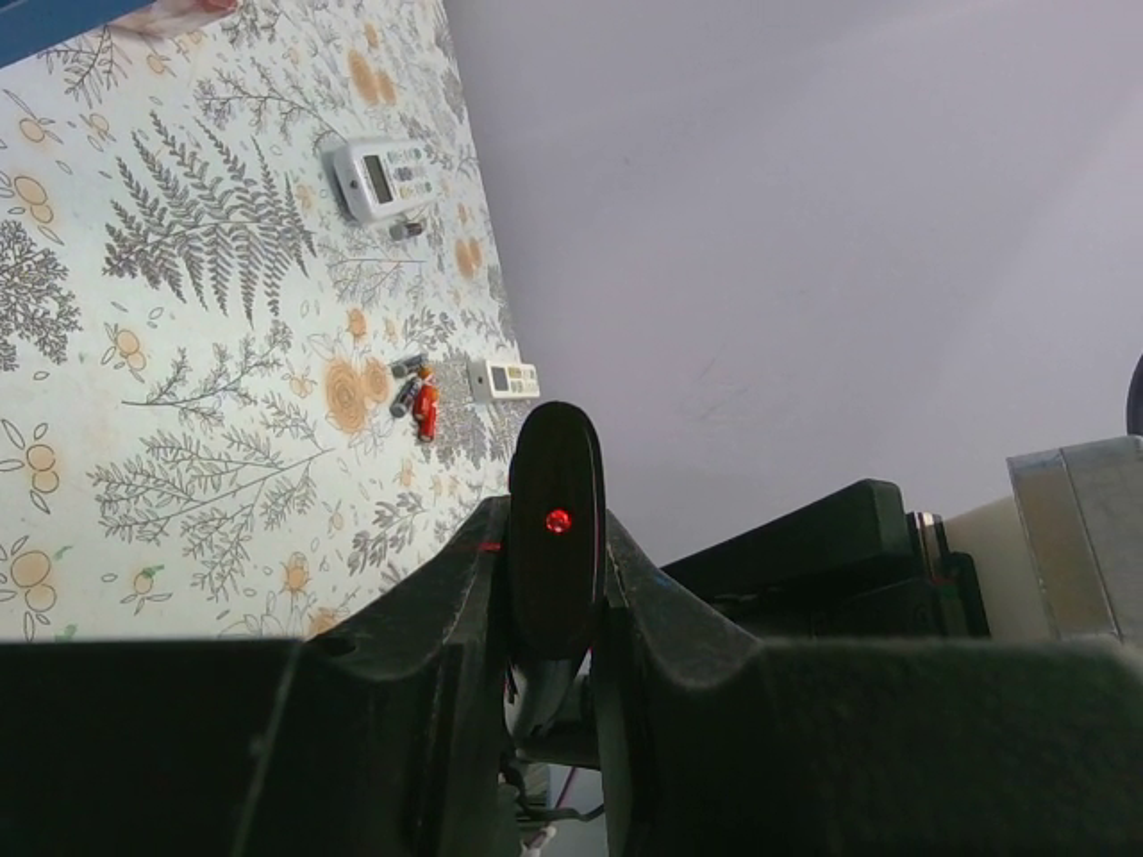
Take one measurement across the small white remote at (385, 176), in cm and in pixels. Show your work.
Actual size ≈ 5.2 cm
Edge pixels: (373, 139), (398, 215)
Size in the image = √((398 - 373)² + (215 - 139)²) = 80 px
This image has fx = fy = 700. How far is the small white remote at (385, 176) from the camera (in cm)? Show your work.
Depth = focal length · actual size / size in the image = 700 · 5.2 / 80 = 45.5 cm
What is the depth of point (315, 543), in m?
0.363
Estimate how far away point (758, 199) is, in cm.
74.0
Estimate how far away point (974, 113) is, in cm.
68.0
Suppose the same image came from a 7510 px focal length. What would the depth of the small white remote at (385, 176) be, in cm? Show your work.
Depth = focal length · actual size / size in the image = 7510 · 5.2 / 80 = 488.1 cm
